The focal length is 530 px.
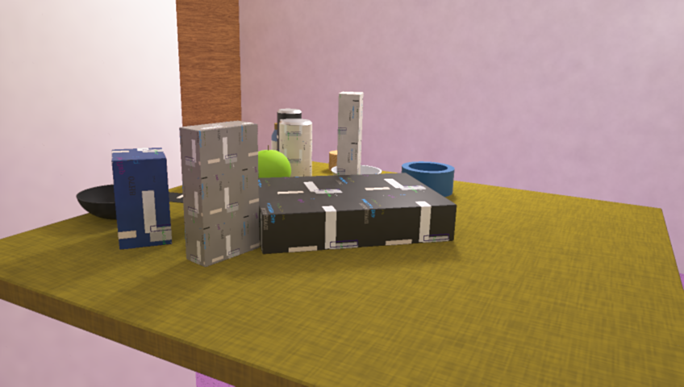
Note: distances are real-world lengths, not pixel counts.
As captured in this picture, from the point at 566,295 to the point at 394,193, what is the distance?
0.959 feet

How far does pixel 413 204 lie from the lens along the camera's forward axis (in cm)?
75.1

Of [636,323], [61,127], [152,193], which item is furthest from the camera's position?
[61,127]

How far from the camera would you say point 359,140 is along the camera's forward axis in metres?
0.945

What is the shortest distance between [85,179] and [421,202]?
83.1cm

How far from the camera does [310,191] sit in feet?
2.634

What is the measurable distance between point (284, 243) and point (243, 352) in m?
0.241

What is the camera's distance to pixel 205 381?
1.932 meters

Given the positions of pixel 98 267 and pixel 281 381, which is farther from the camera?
pixel 98 267

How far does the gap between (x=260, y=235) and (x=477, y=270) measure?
28.6 centimetres

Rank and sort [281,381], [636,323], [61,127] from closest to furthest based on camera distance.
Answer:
[281,381]
[636,323]
[61,127]

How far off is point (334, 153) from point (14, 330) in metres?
0.769

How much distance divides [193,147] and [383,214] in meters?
0.268

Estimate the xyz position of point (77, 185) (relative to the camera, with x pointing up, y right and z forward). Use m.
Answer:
(0.017, -0.595, 1.191)

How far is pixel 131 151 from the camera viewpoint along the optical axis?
733 mm

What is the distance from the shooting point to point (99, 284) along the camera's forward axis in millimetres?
603

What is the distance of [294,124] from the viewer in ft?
3.404

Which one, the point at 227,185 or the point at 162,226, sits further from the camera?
the point at 162,226

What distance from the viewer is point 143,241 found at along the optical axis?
71.2 centimetres

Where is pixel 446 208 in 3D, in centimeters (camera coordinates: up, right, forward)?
(-2.1, 14.8, 75.3)

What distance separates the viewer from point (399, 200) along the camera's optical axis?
76.9cm

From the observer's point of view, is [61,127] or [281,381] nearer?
[281,381]

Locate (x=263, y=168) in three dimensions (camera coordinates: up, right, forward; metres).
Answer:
(0.045, -0.142, 0.960)
